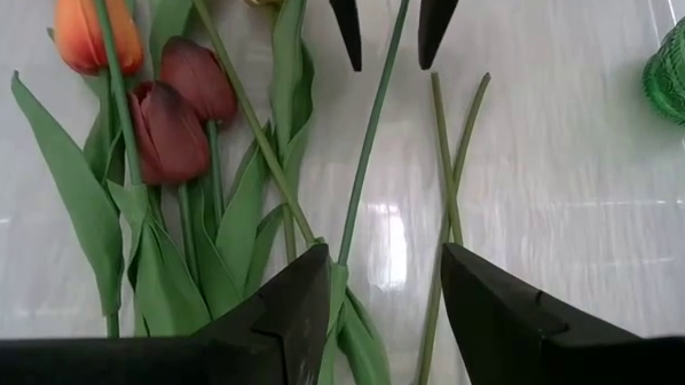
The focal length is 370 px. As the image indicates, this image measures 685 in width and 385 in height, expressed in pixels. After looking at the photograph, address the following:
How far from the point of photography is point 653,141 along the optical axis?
0.225 m

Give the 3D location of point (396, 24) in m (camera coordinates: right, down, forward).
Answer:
(0.034, -0.104, 0.228)

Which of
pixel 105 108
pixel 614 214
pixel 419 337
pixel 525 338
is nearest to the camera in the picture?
pixel 525 338

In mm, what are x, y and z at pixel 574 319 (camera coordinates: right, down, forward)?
(40, 22, 62)

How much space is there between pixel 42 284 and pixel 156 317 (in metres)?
0.079

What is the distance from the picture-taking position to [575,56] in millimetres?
234

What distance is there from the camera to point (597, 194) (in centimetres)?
21.4

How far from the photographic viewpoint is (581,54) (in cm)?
23.5

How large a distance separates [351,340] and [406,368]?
0.037 metres

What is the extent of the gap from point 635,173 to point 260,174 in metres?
0.222

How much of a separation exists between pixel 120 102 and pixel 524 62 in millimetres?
225

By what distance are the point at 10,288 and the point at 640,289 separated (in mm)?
332

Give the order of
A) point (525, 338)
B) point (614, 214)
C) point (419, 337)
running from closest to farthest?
point (525, 338) → point (419, 337) → point (614, 214)

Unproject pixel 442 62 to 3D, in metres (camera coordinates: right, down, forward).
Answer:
(0.061, -0.080, 0.226)

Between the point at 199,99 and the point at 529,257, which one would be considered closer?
the point at 199,99

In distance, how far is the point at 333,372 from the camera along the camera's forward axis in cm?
17.8

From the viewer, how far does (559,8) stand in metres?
0.242

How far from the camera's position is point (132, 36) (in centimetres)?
17.3

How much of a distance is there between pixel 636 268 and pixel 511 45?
0.153 metres

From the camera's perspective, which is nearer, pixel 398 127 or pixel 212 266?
pixel 212 266

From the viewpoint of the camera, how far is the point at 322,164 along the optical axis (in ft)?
0.674

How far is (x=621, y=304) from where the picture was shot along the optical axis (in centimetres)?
20.0

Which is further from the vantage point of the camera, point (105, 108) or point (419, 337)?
point (419, 337)
